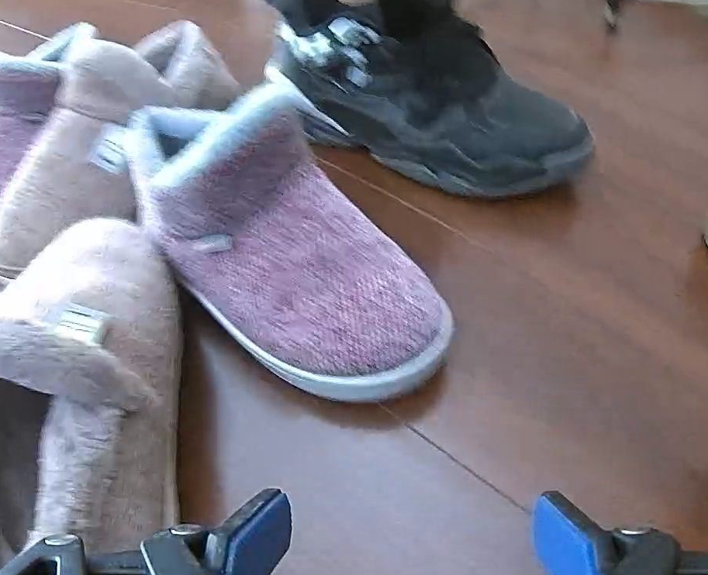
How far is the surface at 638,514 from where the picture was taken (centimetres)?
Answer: Around 26.5 centimetres
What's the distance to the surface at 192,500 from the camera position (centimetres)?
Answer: Around 29.4 centimetres
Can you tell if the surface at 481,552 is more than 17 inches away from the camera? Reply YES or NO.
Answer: NO
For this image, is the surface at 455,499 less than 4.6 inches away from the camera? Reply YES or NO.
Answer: NO
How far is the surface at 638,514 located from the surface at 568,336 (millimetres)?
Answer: Around 122 millimetres
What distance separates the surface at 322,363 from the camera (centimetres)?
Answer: Around 29.7 centimetres
